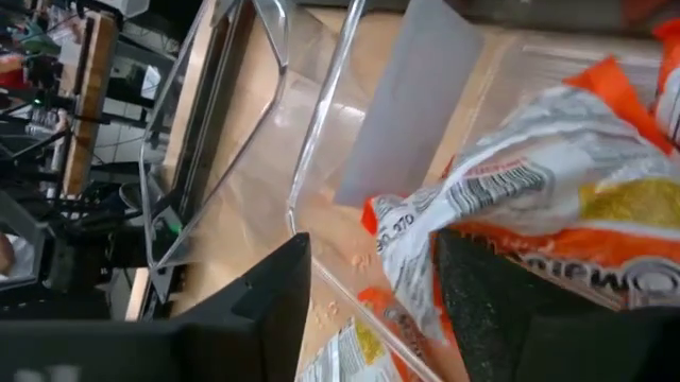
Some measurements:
Input: From fingertips to the packet near <560, 187>, what's the distance, in cm? Answer in a sentence.
Output: The separation between the fingertips and the packet near <560, 187> measures 5.9 centimeters.
